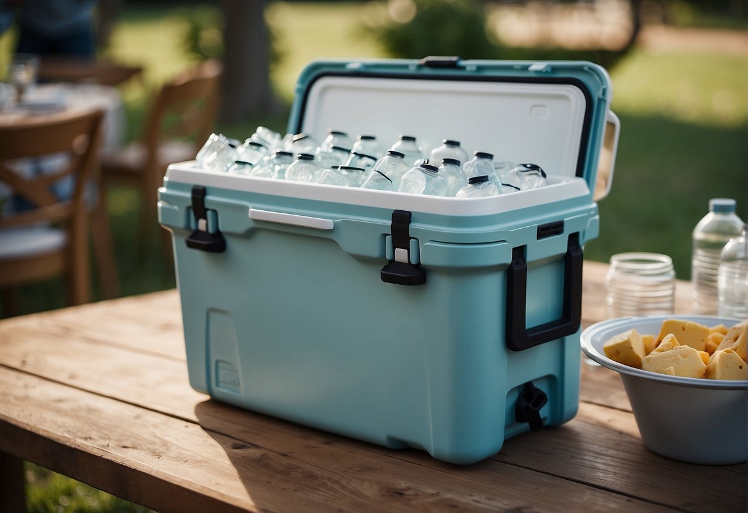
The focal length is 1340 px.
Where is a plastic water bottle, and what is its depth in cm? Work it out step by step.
Location: (710, 251)
Edge pixels: (697, 312), (723, 197)
Size in the image = √((723 - 697)² + (312 - 197)²) = 118 px
Real size ≈ 20.7 cm
Distance from the camera = focal length · real size / size in the image = 1340 · 20.7 / 118 = 235.1 cm
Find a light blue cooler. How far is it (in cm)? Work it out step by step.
Location: (401, 263)
Edge pixels: (192, 372), (615, 147)
Size in the image = √((615 - 192)² + (372 - 147)²) = 479 px
Real size ≈ 65.9 cm
Distance from the camera = focal length · real size / size in the image = 1340 · 65.9 / 479 = 184.4 cm
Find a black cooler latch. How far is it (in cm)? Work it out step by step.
Location: (401, 253)
Edge pixels: (399, 210), (404, 284)
Size in the image = √((404 - 399)² + (284 - 210)²) = 74 px
Real size ≈ 9.5 cm
Distance from the camera = focal length · real size / size in the image = 1340 · 9.5 / 74 = 172.0 cm
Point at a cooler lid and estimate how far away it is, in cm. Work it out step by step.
Location: (465, 106)
Edge pixels: (297, 92), (604, 119)
Size in the image = √((604 - 297)² + (119 - 92)²) = 308 px
Real size ≈ 48.7 cm
Distance from the camera = focal length · real size / size in the image = 1340 · 48.7 / 308 = 211.9 cm
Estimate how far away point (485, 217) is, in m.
1.672
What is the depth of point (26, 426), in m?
1.944
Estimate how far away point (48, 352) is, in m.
2.281
